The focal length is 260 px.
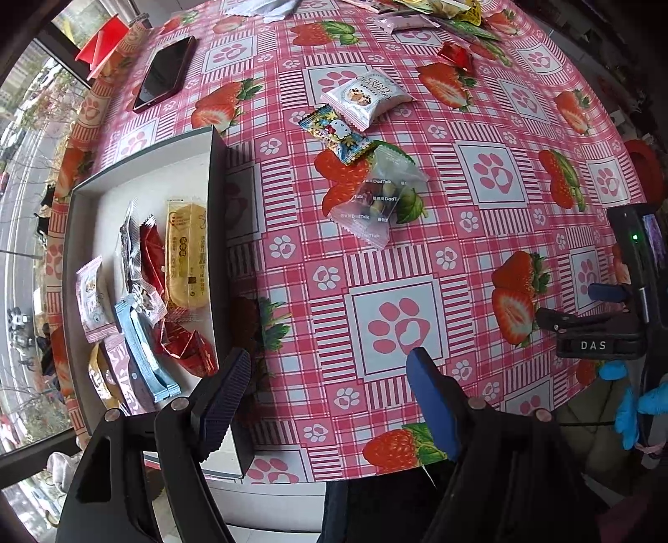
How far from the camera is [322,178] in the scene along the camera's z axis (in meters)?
0.197

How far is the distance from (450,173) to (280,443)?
0.275 m

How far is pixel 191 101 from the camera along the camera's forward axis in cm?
21.0

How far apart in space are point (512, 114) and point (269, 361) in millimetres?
376

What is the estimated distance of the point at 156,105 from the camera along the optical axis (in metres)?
0.214

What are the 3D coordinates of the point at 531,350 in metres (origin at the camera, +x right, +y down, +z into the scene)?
(0.192, 0.063, 0.182)

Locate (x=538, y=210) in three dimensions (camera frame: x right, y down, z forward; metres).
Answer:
(0.216, -0.075, 0.190)

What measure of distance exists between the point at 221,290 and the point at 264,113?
171mm

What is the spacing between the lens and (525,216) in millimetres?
190

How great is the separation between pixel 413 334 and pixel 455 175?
5.65 inches

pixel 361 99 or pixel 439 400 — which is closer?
pixel 439 400

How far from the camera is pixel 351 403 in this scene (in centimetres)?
18.3

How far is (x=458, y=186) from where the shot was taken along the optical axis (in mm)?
193

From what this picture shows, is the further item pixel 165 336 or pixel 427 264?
pixel 427 264

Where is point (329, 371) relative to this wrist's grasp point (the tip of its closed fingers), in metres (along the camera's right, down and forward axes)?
(0.001, 0.031, 0.055)

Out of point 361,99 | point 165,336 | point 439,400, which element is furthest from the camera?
point 361,99

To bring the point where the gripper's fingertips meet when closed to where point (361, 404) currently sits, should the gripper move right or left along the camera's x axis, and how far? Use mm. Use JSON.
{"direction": "right", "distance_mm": 26}

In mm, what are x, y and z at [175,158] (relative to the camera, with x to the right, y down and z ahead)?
(-149, -122, 197)

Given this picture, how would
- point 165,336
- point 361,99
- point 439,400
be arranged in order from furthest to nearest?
1. point 361,99
2. point 165,336
3. point 439,400

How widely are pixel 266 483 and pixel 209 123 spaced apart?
35.6cm

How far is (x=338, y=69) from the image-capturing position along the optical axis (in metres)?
0.206

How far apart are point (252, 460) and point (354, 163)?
10.41 inches

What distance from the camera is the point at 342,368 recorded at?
186mm

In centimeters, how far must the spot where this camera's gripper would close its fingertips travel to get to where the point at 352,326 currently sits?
6.1

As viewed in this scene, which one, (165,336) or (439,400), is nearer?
(439,400)

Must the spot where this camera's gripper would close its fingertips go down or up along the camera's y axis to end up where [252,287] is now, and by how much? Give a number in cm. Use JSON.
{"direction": "up", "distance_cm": 3.2}

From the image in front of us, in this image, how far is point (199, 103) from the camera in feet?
0.686
